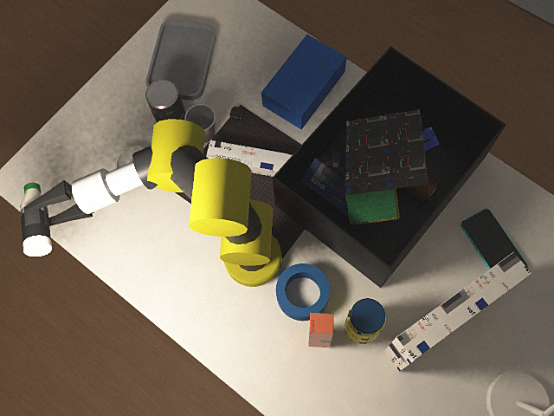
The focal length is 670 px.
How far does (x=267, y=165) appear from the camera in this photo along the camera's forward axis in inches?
59.42

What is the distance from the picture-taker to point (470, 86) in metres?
2.54

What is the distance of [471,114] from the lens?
4.711 ft

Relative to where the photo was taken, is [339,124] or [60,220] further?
[339,124]

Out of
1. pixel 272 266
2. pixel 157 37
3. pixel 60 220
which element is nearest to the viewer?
pixel 60 220

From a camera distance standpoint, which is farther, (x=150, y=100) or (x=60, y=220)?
(x=150, y=100)

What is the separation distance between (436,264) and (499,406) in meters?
0.32

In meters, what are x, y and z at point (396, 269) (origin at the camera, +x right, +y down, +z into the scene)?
(0.261, 0.134, 1.458)

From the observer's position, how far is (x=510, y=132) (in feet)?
8.12

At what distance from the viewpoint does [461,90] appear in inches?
100.02

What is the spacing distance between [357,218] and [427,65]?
1.41 m

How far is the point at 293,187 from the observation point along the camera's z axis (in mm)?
1530

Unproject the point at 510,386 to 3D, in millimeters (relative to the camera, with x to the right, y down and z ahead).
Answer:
(476, 365, 1354)

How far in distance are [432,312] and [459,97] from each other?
1.567 feet

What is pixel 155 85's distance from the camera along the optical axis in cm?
151.1

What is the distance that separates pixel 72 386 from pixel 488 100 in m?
1.81

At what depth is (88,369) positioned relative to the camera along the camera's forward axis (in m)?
2.24

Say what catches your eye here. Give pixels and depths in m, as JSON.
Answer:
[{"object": "phone", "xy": [489, 238], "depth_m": 1.470}, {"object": "box", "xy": [249, 157], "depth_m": 1.518}, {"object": "bottle", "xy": [35, 224], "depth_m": 1.234}]
